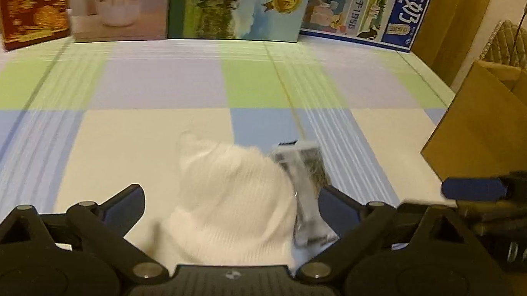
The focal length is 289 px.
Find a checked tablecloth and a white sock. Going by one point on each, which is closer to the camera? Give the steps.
Checked tablecloth: pixel (147, 82), depth ≈ 30.4 cm
White sock: pixel (228, 193), depth ≈ 16.6 cm
Comparison: 16.6 < 30.4
Closer: white sock
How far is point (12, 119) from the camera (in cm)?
22.7
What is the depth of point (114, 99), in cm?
27.4
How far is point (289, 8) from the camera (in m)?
0.392
